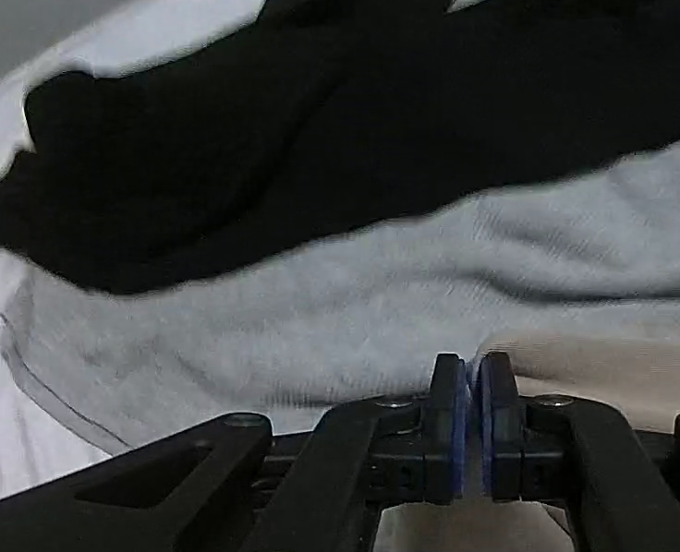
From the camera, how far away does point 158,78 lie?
1.182 feet

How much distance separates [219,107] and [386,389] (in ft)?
0.549

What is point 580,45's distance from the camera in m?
0.292

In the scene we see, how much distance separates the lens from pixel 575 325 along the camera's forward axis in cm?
24.1

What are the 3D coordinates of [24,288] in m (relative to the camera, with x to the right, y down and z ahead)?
(-0.148, 0.009, 0.298)

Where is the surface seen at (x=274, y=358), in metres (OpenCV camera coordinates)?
(-0.025, 0.030, 0.254)

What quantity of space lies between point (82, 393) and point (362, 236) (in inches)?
5.28

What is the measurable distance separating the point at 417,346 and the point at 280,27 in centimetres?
21.9

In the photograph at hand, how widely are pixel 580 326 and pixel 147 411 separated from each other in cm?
16.7

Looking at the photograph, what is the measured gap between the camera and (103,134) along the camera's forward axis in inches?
13.05

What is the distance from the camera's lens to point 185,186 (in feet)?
0.998

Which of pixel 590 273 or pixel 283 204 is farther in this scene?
pixel 283 204

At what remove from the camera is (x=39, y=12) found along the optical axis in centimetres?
108.8

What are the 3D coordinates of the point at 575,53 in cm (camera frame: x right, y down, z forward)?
(10.6, -10.2, 29.1)

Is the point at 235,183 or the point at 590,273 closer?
the point at 590,273

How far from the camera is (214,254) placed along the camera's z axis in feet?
0.959

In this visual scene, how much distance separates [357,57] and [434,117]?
0.053 m

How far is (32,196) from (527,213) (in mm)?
241

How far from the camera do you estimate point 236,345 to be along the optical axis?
0.859ft

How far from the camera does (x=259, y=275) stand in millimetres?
281

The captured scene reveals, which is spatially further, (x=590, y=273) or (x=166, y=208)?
(x=166, y=208)
